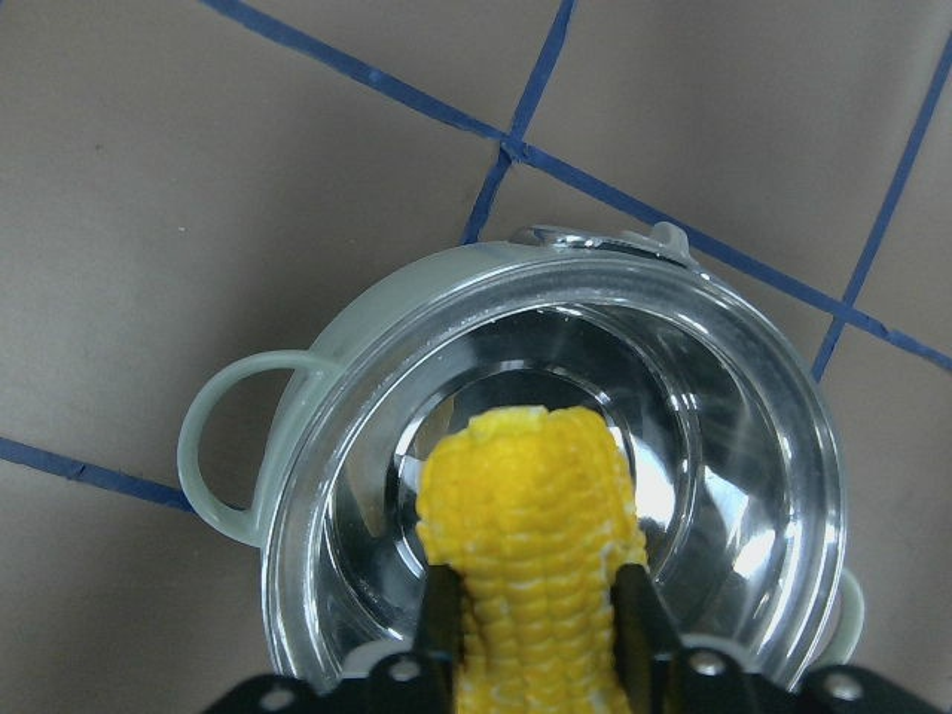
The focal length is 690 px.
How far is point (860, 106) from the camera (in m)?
0.414
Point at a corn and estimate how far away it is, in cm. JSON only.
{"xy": [527, 494], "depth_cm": 16.7}
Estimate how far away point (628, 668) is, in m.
0.147
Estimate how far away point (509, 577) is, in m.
0.164
